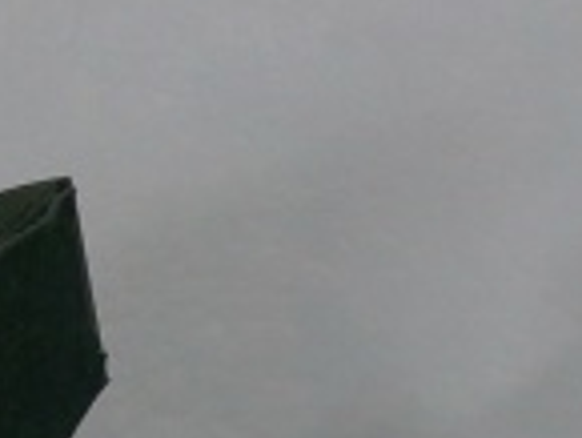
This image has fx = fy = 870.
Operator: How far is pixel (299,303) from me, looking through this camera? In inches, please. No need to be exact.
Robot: 6 in or so.
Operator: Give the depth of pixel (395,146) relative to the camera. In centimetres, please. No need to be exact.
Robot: Close to 18 cm.
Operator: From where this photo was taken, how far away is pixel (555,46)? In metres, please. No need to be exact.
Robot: Depth: 0.19 m.
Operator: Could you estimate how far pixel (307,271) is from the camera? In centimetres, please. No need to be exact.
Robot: 16 cm.
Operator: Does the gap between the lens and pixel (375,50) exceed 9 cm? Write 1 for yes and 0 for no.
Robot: 1
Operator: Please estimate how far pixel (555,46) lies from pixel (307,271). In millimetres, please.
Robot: 77 mm
